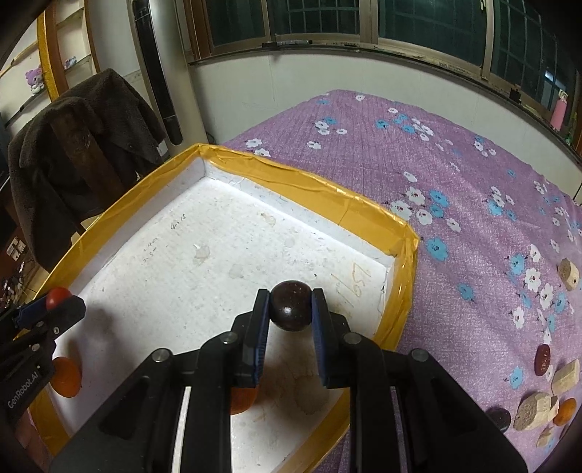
<question>From this vantage point, how far off is the spot at x=463, y=191?
(A) 18.7 centimeters
(B) 35.9 centimeters</question>
<answer>A</answer>
<question>What's the spatial distance between the flowered purple cloth at x=455, y=175 and the dark round fruit at x=291, y=306?
(A) 42.3 centimeters
(B) 14.7 centimeters
(C) 25.0 centimeters</question>
<answer>C</answer>
<question>4 centimeters: is the dark round fruit at x=291, y=306 farther than that from the camera?
(A) Yes
(B) No</question>
<answer>A</answer>
<question>Tell me the distance between the spot at x=232, y=52 and the spot at x=202, y=311.
(A) 103.7 centimeters
(B) 244.0 centimeters
(C) 159.1 centimeters</question>
<answer>C</answer>
<question>the flowered purple cloth at x=455, y=175 or the spot at x=202, y=311 nearer to camera
(A) the flowered purple cloth at x=455, y=175
(B) the spot at x=202, y=311</question>
<answer>B</answer>
<question>Distance from camera: which is greater, the spot at x=303, y=288 or the spot at x=403, y=397?
(A) the spot at x=303, y=288
(B) the spot at x=403, y=397</question>
<answer>A</answer>
<question>quick check: the spot at x=246, y=165 or the spot at x=232, y=52 closer to cam?
(A) the spot at x=246, y=165
(B) the spot at x=232, y=52</question>
<answer>A</answer>
